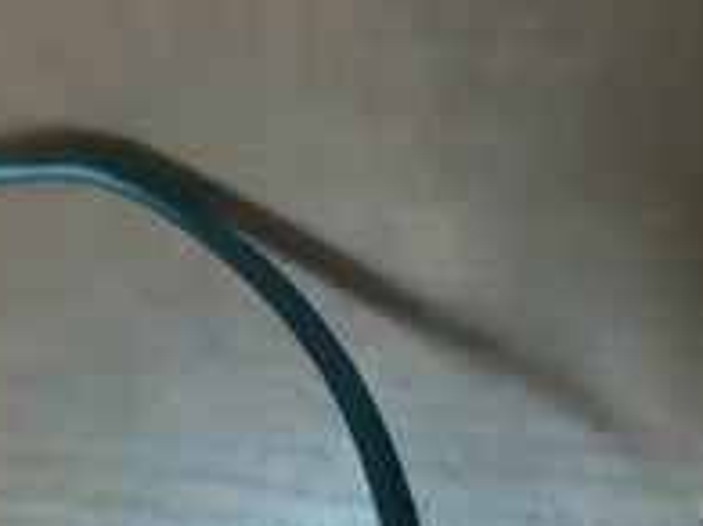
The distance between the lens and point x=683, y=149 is 16.3cm.
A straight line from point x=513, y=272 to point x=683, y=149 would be 2.8cm long.
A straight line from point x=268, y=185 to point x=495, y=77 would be 3.7cm long.
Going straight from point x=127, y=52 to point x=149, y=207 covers 2.4cm.
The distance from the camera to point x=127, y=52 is 18.5cm.
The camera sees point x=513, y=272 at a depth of 16.8cm.
